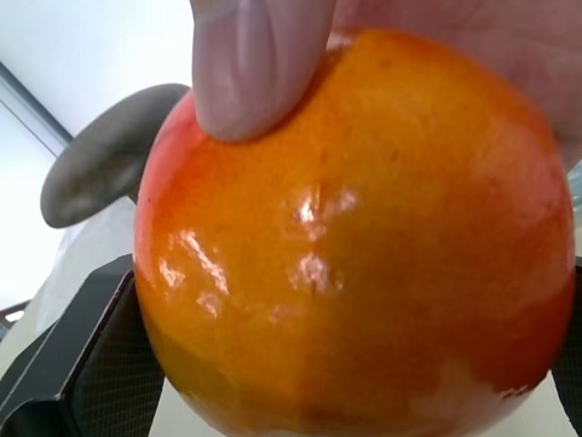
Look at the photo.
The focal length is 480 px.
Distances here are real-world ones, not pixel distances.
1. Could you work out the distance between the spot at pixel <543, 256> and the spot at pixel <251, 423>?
4.5 centimeters
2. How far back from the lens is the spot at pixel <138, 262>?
7.0 centimeters
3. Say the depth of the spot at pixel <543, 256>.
6.3 centimeters
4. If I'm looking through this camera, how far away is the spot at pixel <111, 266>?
8.0 centimeters
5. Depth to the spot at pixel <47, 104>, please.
97.4 centimeters
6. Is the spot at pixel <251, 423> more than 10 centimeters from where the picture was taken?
no
